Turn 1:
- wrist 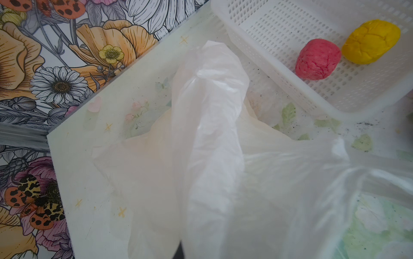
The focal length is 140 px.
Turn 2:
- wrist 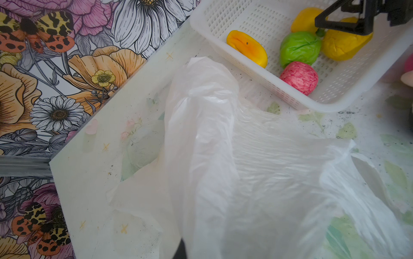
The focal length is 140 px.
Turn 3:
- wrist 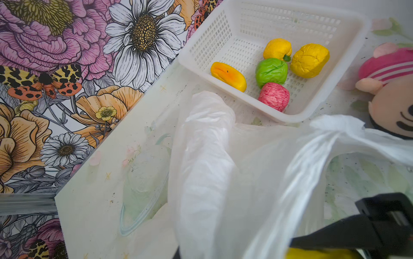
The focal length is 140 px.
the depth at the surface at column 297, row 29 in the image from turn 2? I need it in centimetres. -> The camera is 32.0 cm from the surface at column 297, row 29 in the image from turn 2.
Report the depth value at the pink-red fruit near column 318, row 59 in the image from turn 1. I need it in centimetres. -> Estimated at 27.0 cm.
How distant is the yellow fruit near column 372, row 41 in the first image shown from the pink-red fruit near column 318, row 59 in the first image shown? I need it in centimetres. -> Close to 9.4 cm.
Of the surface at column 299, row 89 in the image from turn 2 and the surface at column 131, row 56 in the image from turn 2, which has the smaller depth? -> The surface at column 299, row 89 in the image from turn 2, it seems.
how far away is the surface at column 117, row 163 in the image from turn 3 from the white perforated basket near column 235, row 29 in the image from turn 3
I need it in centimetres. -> ~56.5 cm
